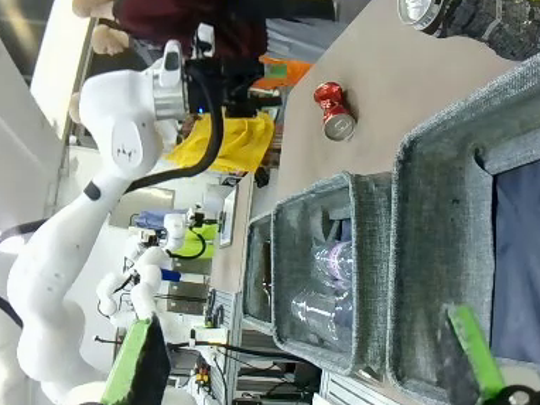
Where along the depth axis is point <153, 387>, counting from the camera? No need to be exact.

14 cm

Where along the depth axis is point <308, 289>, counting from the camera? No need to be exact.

78 cm

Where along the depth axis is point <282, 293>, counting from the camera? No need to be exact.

77 cm

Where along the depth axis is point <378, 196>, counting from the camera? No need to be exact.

53 cm

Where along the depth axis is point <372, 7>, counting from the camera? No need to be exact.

79 cm

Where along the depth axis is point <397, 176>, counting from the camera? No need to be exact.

44 cm

